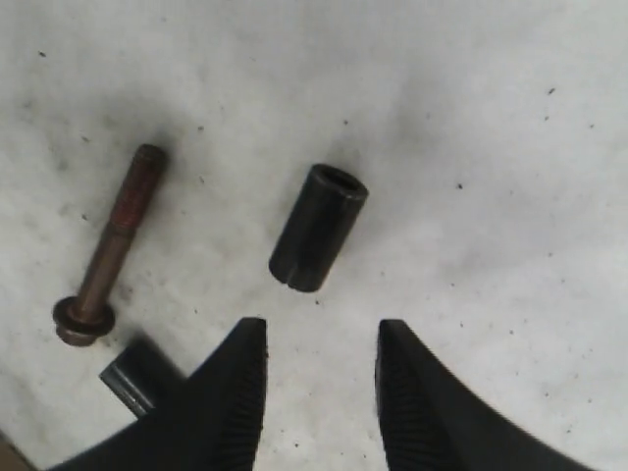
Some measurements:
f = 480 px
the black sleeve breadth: 1.7cm
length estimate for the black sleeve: 3.7cm
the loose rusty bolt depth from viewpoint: 16.0cm
